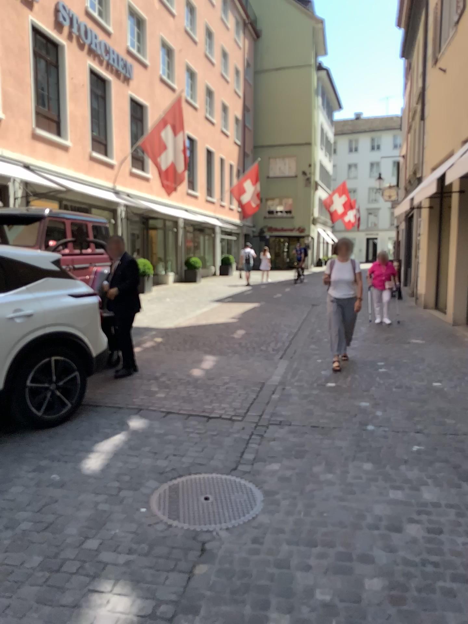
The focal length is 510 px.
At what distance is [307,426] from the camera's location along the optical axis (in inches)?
177

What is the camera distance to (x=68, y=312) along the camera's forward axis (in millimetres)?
4531

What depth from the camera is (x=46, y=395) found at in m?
4.43

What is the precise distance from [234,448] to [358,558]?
1.60m

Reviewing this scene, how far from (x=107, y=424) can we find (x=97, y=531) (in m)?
1.71

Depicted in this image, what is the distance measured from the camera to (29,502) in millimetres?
3121

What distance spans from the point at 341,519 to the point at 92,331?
9.68 feet

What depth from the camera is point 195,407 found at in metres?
4.96

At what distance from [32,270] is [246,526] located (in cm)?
300

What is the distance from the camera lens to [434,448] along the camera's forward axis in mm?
3957

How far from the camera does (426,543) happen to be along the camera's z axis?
106 inches

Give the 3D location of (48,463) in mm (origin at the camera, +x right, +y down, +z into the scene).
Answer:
(-1338, 1099, 3674)

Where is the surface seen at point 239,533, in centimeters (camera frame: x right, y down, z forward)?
(2, 124, 283)

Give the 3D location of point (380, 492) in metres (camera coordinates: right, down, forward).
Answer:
(0.93, 1.16, 3.27)

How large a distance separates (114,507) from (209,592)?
3.14 ft

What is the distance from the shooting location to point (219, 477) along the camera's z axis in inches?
138

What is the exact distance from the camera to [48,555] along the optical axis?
258 centimetres
